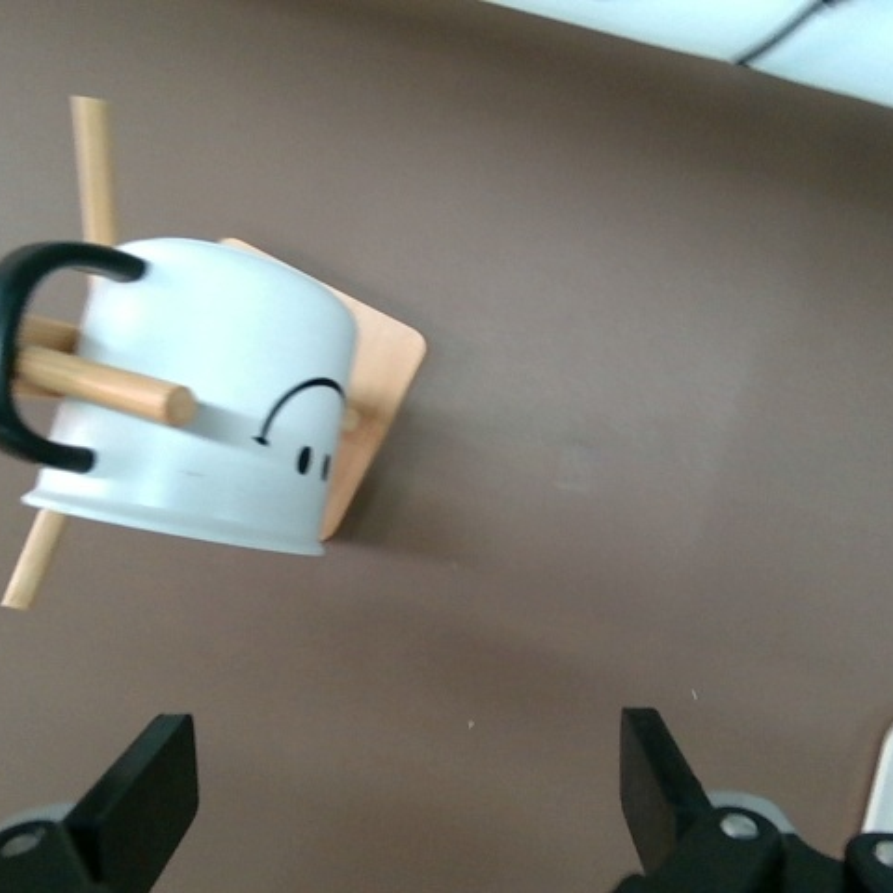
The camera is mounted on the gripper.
Expressed in the hand's own frame, the displacement to the cup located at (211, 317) is 62 mm left, 98 mm up and 56 mm forward.
